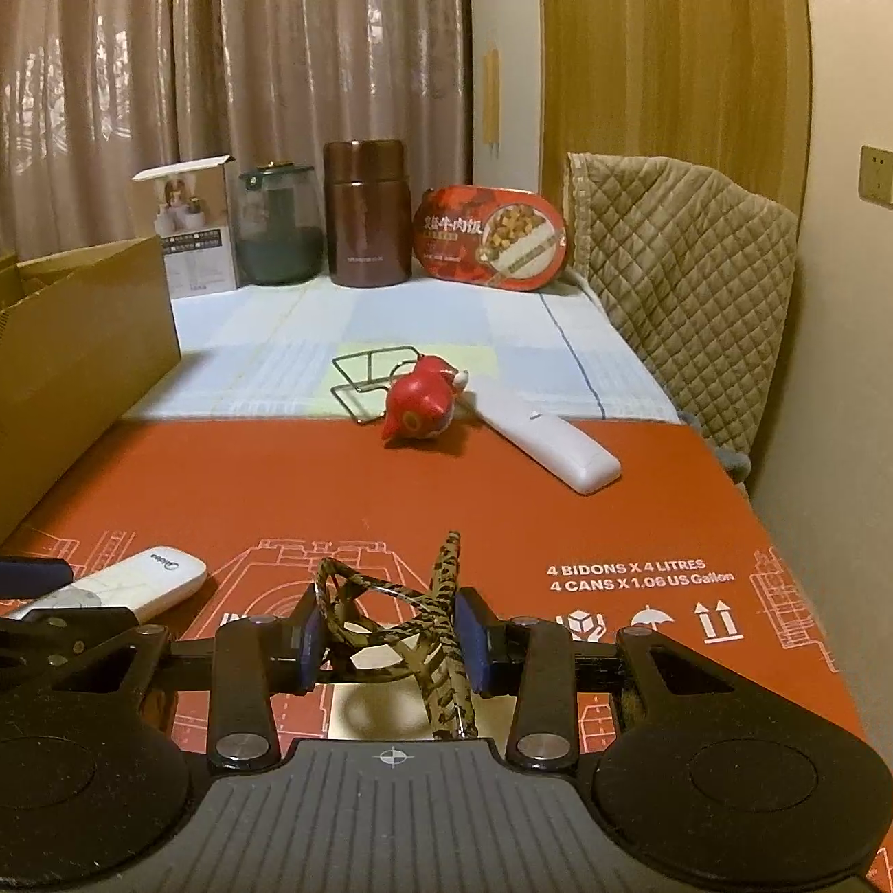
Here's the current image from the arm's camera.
Q: Determine the distance from the leopard-print strap at (x=433, y=661) to the longer white remote at (x=548, y=438). Use m.
A: 0.223m
Q: Which is further off, the leopard-print strap at (x=433, y=661) or the longer white remote at (x=548, y=438)?
A: The longer white remote
Q: Measure the width of the red figurine at (x=422, y=398) from the image. Use m.
A: 0.045m
